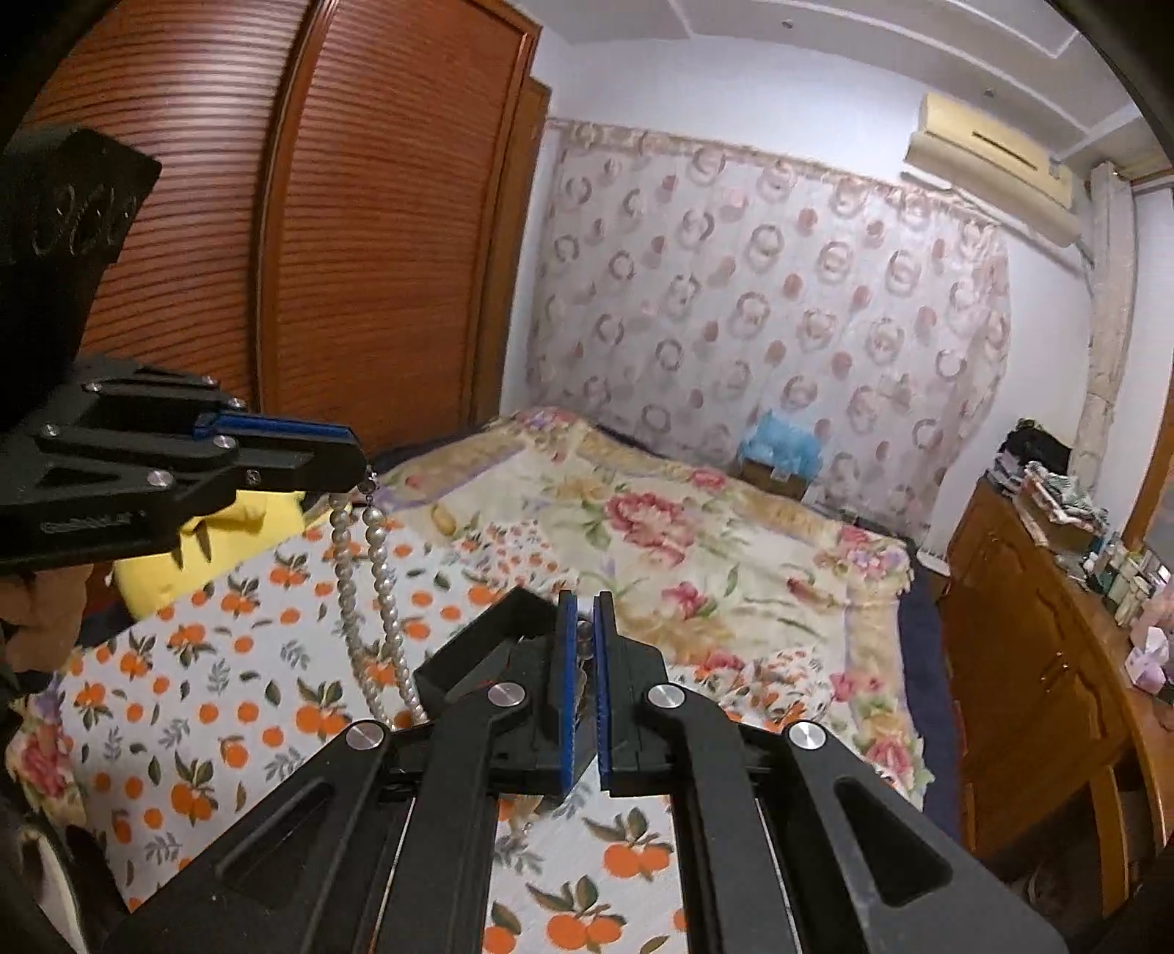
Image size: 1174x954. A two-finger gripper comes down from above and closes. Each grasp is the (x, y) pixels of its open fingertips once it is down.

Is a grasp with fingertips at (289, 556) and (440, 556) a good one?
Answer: Yes

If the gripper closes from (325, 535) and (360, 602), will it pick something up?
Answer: Yes

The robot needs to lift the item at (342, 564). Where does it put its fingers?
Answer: [[293, 590], [425, 531]]

